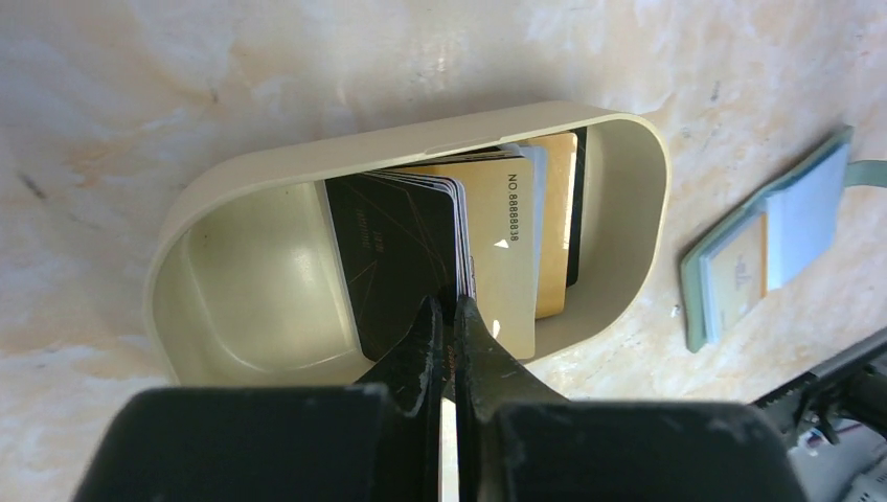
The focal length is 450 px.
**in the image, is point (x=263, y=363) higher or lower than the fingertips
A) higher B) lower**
B

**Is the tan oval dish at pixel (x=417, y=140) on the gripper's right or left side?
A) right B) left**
B

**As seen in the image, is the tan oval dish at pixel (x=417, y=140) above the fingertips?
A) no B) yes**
B

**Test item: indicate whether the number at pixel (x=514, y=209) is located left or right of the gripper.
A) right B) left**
A

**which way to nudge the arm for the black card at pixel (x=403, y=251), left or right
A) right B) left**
B

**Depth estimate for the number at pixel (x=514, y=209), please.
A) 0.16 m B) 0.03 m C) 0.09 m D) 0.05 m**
A

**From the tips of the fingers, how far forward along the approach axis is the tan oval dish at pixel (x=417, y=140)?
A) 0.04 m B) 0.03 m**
A

